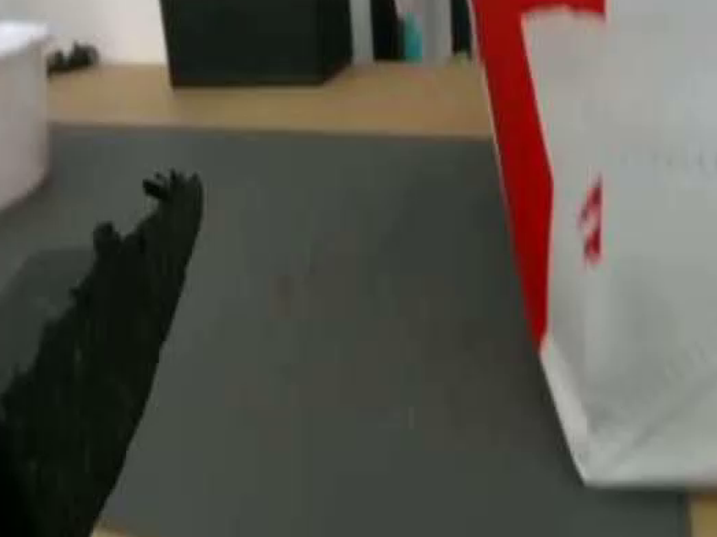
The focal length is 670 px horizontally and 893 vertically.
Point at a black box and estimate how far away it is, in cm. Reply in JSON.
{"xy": [255, 25], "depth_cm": 78.5}
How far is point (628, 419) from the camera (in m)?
0.251
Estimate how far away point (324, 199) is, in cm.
53.3
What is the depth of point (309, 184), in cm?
56.1
